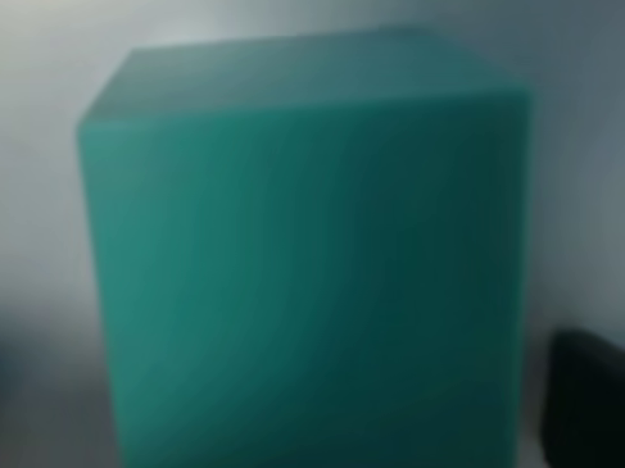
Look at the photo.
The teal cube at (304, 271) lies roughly 52 mm from the fingertips.
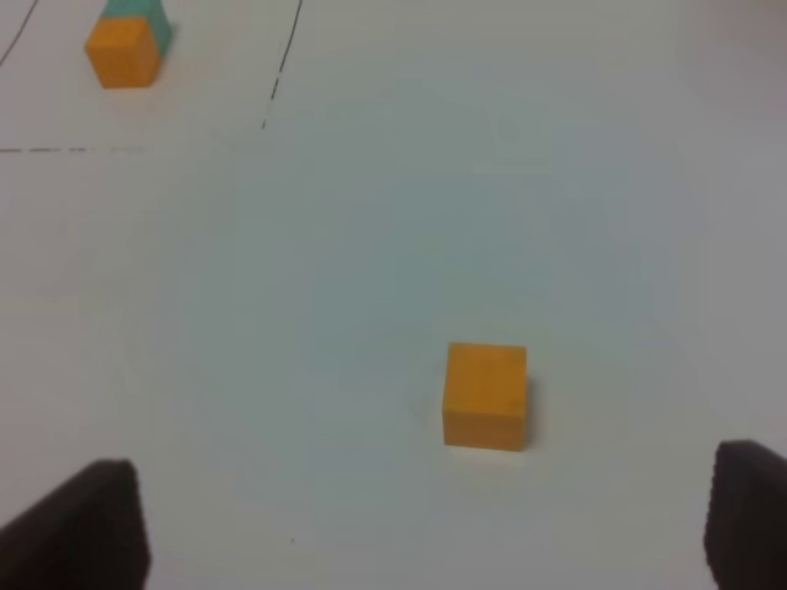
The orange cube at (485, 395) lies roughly 249 mm from the fingertips.
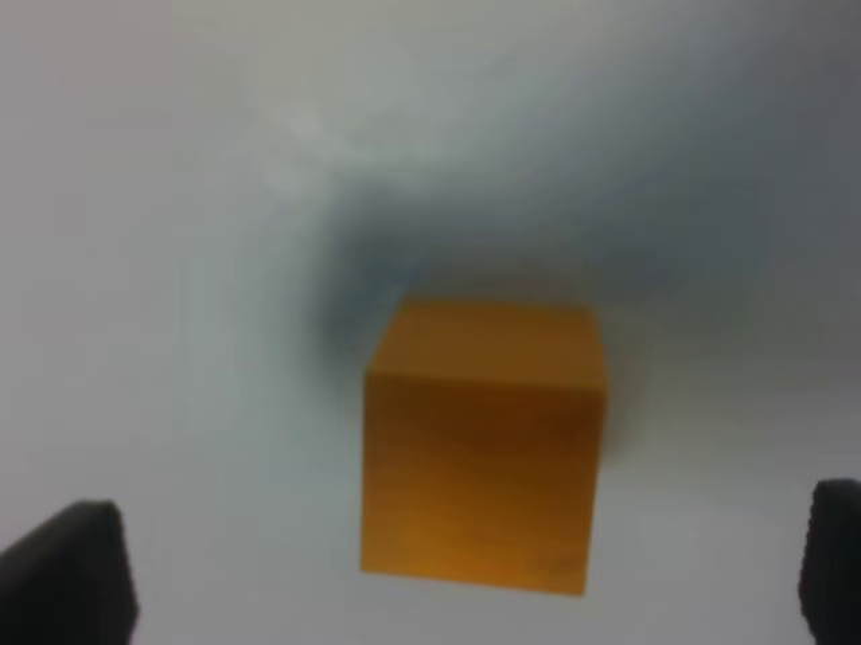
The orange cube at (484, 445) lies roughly 21 mm from the fingertips.
